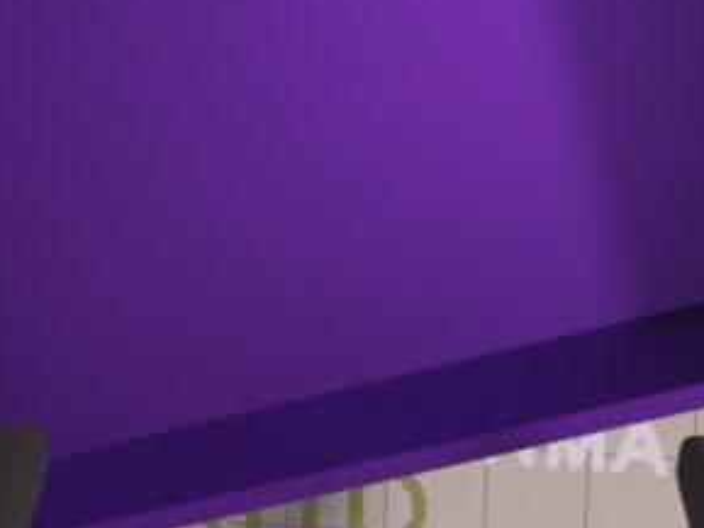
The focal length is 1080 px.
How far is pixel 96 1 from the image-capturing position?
6.66 inches

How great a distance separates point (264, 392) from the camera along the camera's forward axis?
7.10 inches

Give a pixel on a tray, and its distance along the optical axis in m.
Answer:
[205,15], 0.168 m

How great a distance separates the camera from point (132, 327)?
0.592ft

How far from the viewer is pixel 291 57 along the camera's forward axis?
0.549 ft
